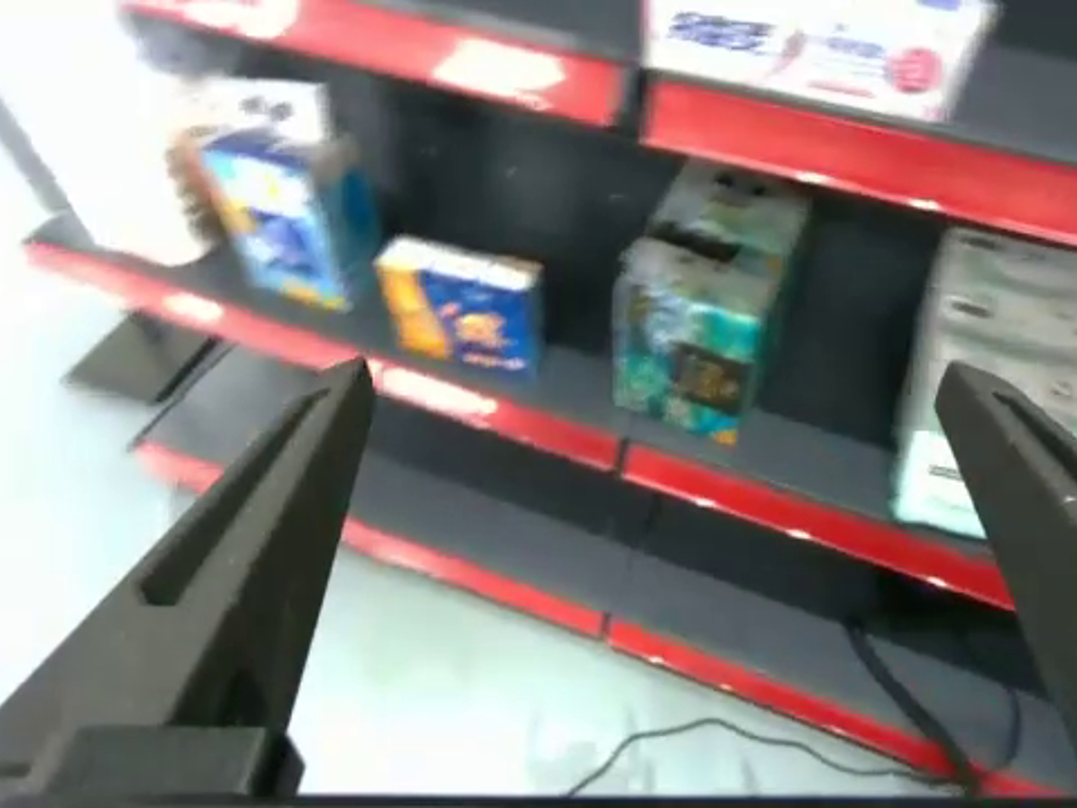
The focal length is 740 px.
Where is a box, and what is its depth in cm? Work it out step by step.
Location: (463, 295)
Edges: (383, 288), (539, 321)
Apparent span = √((539 - 383)² + (321 - 288)²) = 159 px
Actual span ≈ 18.1 cm
Distance = focal length × actual span / apparent span = 740 × 18.1 / 159 = 84.2 cm
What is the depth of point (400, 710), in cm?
113.3
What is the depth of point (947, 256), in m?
0.808
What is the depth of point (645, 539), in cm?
113.8
